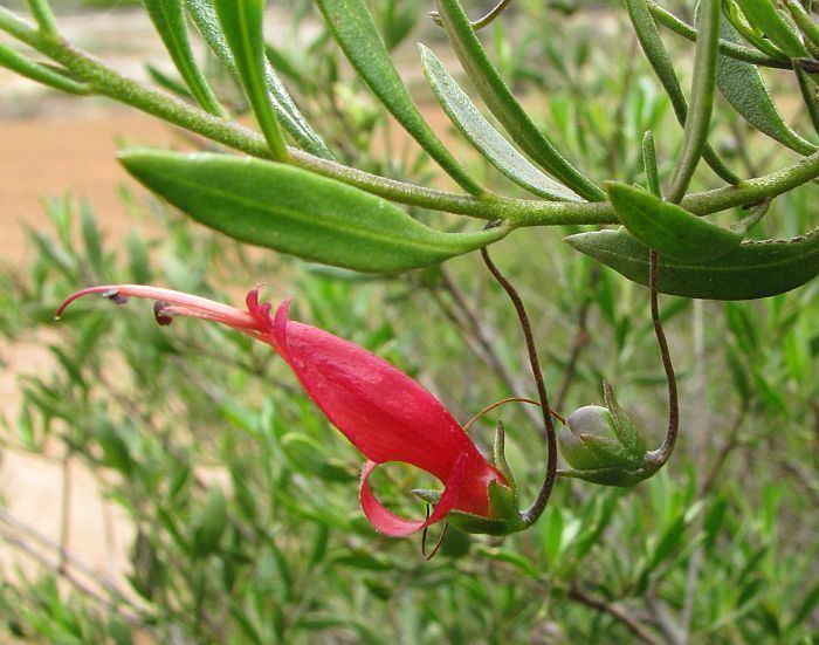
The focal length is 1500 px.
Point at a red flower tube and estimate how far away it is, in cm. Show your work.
Pixel: (351, 400)
Edges: (88, 288), (488, 492)
Size in pixels = sqrt((488 - 88)^2 + (492 - 288)^2) = 449 px
Actual size: about 3.1 cm
Depth = focal length * actual size / size in pixels = 1500 * 3.1 / 449 = 10.4 cm
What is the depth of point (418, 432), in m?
0.10
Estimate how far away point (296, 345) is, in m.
0.10
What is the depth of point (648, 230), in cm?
8.7
